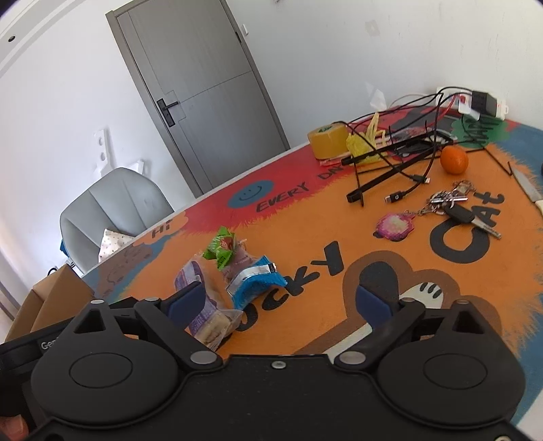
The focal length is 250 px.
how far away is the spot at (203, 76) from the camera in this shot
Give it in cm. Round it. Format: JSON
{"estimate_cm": 157}
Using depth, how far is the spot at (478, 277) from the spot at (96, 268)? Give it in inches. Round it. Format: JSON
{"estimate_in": 28}
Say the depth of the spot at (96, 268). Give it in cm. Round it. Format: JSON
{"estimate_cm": 50}
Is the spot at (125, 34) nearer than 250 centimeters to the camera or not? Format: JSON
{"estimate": true}
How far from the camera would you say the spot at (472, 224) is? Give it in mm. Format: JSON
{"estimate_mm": 209}
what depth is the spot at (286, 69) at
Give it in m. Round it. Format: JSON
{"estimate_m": 1.28}
